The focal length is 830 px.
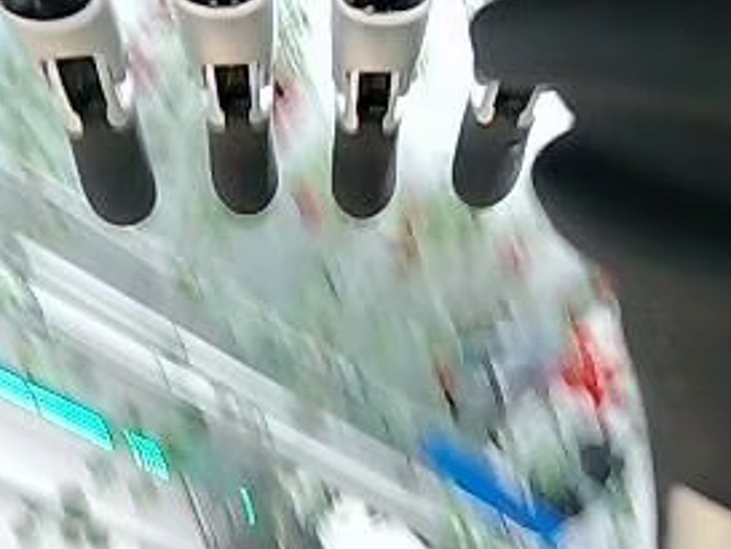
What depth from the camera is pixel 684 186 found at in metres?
0.074

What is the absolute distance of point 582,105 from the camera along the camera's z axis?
0.246 feet

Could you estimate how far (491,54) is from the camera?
0.079m

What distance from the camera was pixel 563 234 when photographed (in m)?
0.083

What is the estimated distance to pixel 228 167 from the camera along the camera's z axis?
21.1 centimetres

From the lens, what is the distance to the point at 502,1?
0.078 metres

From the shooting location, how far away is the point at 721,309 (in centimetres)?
7.4

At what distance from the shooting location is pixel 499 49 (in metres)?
0.078

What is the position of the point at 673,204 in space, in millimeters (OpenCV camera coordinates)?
(26, -6, 75)

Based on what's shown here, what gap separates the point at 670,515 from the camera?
0.094m
